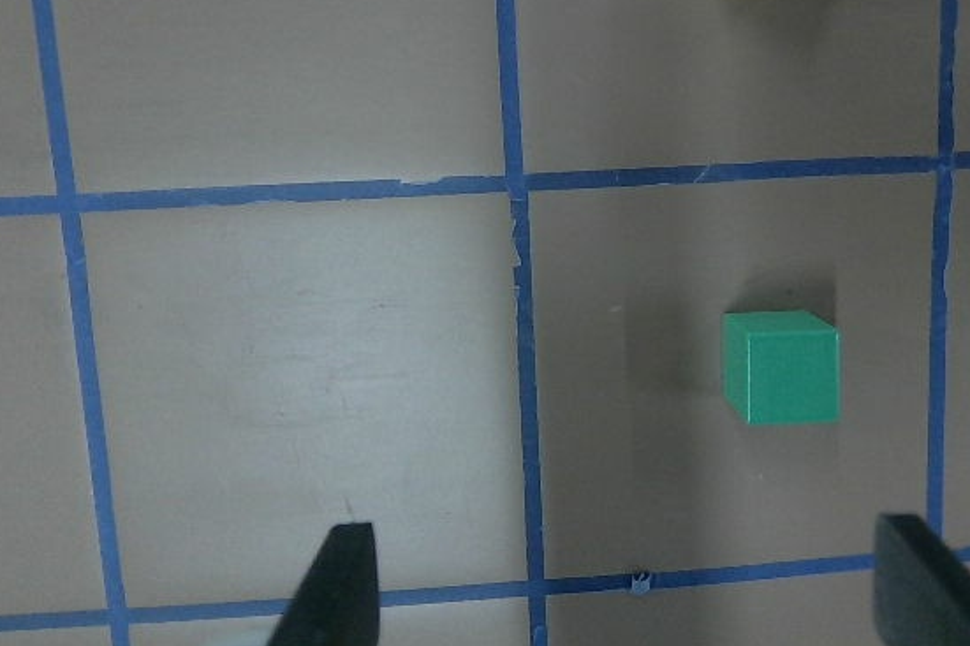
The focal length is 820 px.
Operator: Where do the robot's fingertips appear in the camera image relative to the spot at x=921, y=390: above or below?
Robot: Below
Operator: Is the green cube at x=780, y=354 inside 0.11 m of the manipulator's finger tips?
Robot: No
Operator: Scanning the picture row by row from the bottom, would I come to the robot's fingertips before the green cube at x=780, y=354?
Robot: Yes
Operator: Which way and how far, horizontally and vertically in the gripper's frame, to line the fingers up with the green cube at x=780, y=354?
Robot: Right by 0.100 m, then down by 0.027 m
